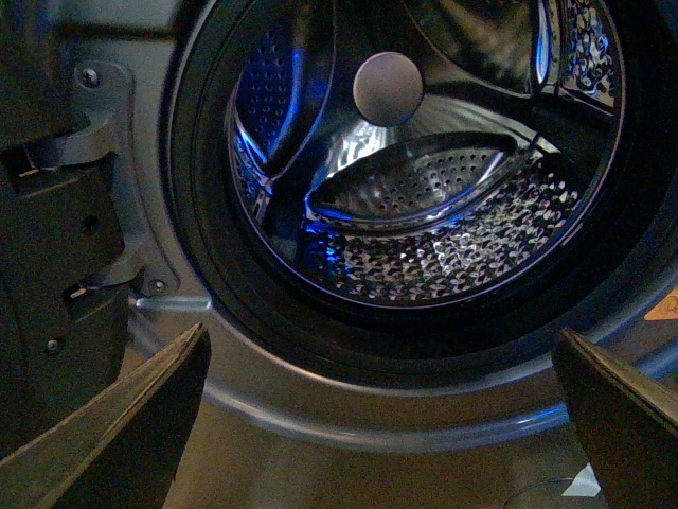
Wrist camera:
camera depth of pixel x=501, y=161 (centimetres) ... 72
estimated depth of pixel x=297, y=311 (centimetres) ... 36
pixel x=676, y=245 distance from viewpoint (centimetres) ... 31
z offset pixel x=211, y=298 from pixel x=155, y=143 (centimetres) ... 6
